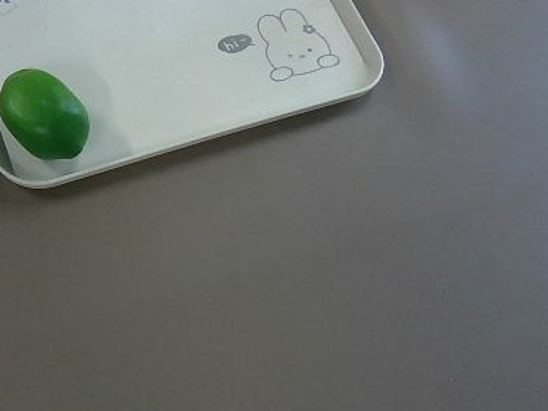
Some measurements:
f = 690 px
How distant is the spot at pixel [24, 64] from the spot at pixel [75, 349]? Measure in cm. A rough figure will do. -> 22 centimetres
Measure the spot at pixel [204, 264] to the spot at pixel [351, 311], straight line. Measure in cm. A rough figure will do. -> 10 centimetres
Find the depth of the spot at pixel [482, 123]. Measure in cm. A rough figure will do. -> 56 centimetres
If I'm looking through this camera, how far away is the spot at pixel [204, 264]? Measure in cm. A rough figure will do. -> 46 centimetres
